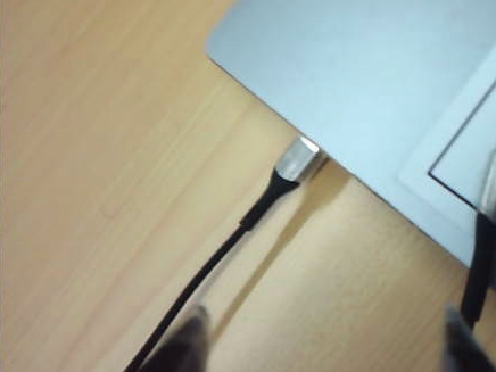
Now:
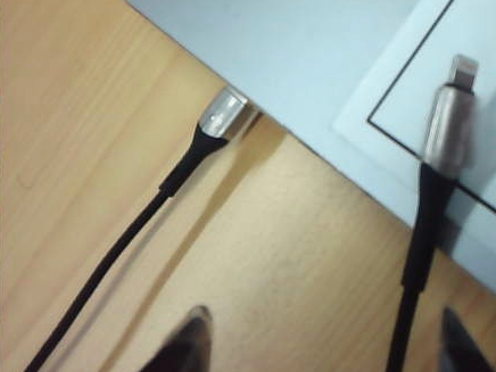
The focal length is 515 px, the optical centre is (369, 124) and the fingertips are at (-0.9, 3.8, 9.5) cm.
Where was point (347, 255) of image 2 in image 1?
[404, 288]
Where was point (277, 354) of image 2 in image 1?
out of view
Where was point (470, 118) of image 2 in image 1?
out of view
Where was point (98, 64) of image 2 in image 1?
[179, 108]
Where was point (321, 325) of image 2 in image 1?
[381, 349]
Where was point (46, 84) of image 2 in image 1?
[128, 125]
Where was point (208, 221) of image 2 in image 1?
[280, 252]
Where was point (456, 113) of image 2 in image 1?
out of view
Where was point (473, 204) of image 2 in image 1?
out of view
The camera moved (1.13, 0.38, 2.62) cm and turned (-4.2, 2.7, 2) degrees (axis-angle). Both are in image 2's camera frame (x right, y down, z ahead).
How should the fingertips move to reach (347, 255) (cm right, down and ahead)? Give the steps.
In image 1: (404, 288)
Lens distortion: small
With the camera's turn undone = (404, 288) rotated by (4.2, -2.7, -2) degrees = (384, 246)
Disparity in x = 384 - 347 = 37 px
Pixels from centre = 384 - 369 = 15 px
Depth = (focal length * move right - pixels from centre * move ahead) / disparity = (515 * 1.13 - 15 * 2.62) / 37 = (581.95 - 39.3) / 37 = 542.65 / 37 = 14.7 cm
Right of the camera = (x - centre x) * depth / focal length = (347 - 369) * 14.7 / 515 = -0.6 cm
Down from the camera = (y - centre y) * depth / focal length = (255 - 124) * 14.7 / 515 = 3.7 cm
From the fingertips = (right, down, depth) - fingertips = (-0.6, 3.7, 14.7) - (-0.9, 3.8, 9.5) = (0.3, -0.1, 5.2) cm
Would the fingertips close on that exact spot? no
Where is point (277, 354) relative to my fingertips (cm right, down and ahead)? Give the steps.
In image 1: out of view, so can't triangulate
Depth by eye: about 14.5 cm
Right of the camera = (x - centre x) * depth / focal length = (277 - 369) * 14.5 / 515 = -2.6 cm
Down from the camera = (y - centre y) * depth / focal length = (354 - 124) * 14.5 / 515 = 6.5 cm
From the fingertips = (right, down, depth) - fingertips = (-2.6, 6.5, 14.5) - (-0.9, 3.8, 9.5) = (-1.7, 2.7, 5.0) cm
Would the fingertips close on that exact spot? no
